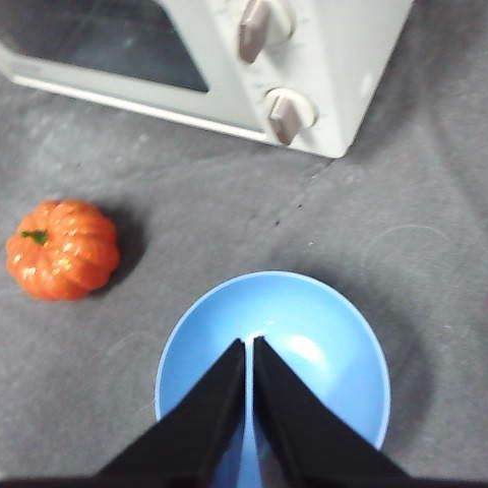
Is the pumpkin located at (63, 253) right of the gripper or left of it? left
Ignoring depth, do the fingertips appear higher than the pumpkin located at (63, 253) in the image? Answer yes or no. No.
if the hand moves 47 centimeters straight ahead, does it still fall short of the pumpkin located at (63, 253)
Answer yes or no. No.
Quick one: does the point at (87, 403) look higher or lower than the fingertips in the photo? Lower.
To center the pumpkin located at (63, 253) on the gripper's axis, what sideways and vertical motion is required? Left by 13.6 centimeters; down by 5.8 centimeters.
